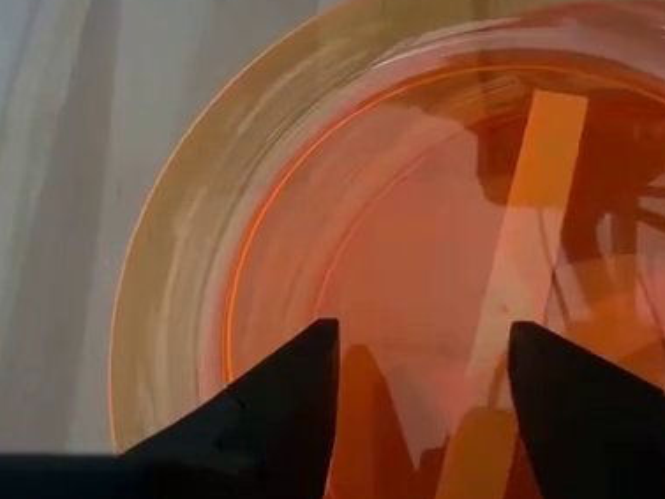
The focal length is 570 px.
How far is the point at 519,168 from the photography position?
0.133 meters

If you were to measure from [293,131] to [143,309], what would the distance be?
2.41 inches

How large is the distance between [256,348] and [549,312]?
67 mm

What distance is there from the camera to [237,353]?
137 millimetres

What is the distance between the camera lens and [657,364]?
111 millimetres

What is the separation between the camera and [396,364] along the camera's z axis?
0.408 ft

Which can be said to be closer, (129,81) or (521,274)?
(521,274)

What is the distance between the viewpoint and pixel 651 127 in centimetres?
13.0

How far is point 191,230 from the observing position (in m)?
0.153

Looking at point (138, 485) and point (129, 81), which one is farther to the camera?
point (129, 81)

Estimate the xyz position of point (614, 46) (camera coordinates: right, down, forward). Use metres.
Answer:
(0.071, -0.051, 0.138)

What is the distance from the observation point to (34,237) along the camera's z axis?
6.76 inches

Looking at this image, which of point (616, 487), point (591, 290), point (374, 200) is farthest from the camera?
point (374, 200)

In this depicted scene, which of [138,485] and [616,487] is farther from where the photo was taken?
[616,487]

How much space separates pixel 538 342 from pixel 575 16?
98 mm

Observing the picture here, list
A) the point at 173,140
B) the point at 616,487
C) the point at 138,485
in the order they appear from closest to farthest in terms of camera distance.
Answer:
the point at 138,485, the point at 616,487, the point at 173,140

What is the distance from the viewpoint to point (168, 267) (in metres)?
0.151

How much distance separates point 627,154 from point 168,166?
4.77 inches

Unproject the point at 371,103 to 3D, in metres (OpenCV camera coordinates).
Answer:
(0.011, -0.040, 0.157)

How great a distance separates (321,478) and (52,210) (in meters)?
0.126

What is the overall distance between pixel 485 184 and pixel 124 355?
0.098m

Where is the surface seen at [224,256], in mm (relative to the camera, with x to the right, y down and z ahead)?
(-27, 2, 148)

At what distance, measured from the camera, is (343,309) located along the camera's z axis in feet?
0.443
